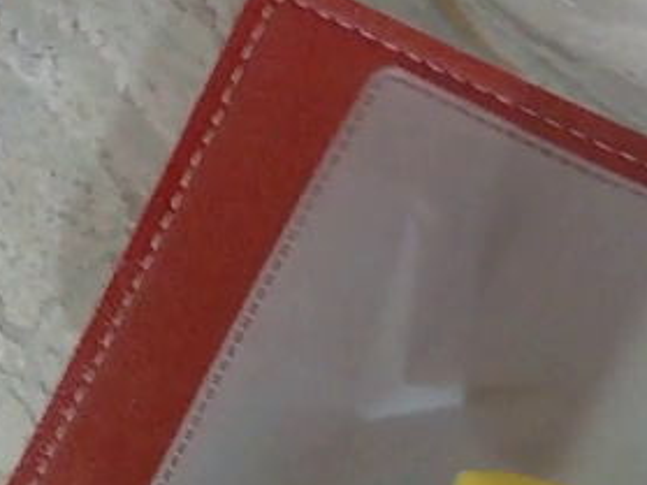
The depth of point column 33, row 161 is 155 millimetres.
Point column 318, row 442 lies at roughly 113 millimetres from the camera.
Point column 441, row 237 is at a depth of 110 millimetres.
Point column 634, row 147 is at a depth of 108 millimetres.
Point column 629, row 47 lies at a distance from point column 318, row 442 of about 64 millimetres.
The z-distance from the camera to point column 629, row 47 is 123 millimetres.
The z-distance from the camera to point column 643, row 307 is 107 millimetres.
